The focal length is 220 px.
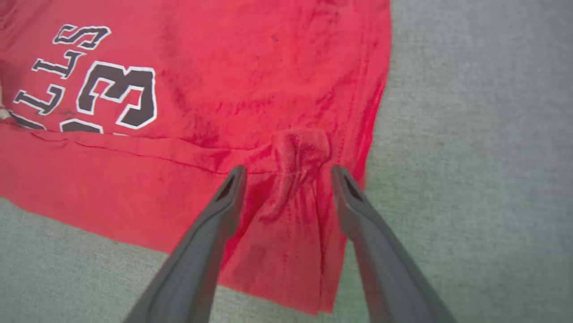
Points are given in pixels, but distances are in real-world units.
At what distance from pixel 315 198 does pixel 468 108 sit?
9.8 cm

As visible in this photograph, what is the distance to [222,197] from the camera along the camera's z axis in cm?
8.7

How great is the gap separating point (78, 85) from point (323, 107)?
195mm

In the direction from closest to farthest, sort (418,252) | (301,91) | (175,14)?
(418,252) → (301,91) → (175,14)

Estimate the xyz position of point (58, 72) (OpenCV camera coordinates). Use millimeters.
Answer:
(-194, -75, 177)

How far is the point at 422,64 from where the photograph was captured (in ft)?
0.42

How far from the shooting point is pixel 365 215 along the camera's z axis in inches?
3.09

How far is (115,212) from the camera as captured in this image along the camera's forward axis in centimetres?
13.5

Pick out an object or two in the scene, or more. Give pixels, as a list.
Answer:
- puckered bump [301,146]

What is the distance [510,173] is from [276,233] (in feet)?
0.41

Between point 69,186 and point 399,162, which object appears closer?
point 399,162

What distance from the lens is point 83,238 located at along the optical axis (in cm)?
14.3

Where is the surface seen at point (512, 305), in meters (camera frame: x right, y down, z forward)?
(0.110, 0.070, 0.098)

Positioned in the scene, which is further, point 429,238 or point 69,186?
point 69,186

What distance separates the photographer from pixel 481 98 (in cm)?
11.8

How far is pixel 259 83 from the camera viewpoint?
0.448 ft

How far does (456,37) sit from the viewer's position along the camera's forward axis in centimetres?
12.9

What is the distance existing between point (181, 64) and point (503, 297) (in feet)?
0.75
